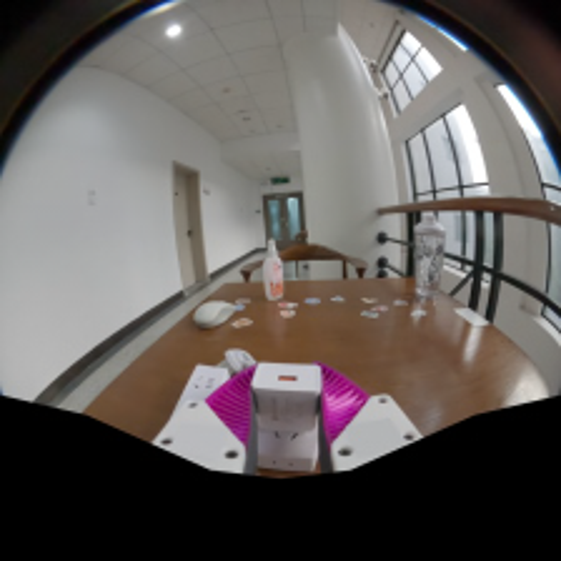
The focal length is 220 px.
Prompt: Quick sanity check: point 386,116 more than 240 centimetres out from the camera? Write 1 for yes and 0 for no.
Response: 1

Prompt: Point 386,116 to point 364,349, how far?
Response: 767.9 centimetres or so.

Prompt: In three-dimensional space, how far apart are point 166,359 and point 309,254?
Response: Best guess: 106.8 centimetres.

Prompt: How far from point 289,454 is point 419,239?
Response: Estimated: 53.2 centimetres.

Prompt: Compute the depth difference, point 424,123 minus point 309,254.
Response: Close to 224.8 centimetres.

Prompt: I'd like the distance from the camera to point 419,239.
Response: Around 46.1 centimetres.

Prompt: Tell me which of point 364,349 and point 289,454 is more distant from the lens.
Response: Point 364,349 is deeper.

